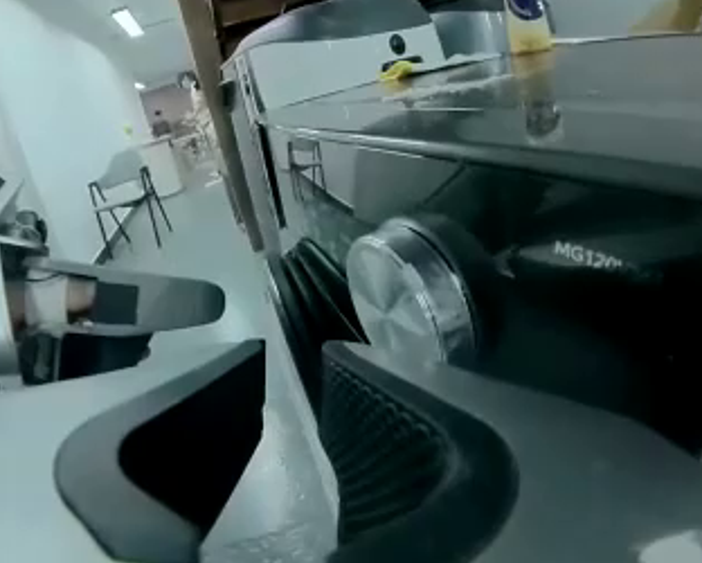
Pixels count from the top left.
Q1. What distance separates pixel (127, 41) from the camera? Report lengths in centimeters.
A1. 266.1

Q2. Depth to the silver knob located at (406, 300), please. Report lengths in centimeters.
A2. 11.7

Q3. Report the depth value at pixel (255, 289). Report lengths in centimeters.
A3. 161.3

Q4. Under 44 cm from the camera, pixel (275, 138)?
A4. Yep.

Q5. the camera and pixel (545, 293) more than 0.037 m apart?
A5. Yep.

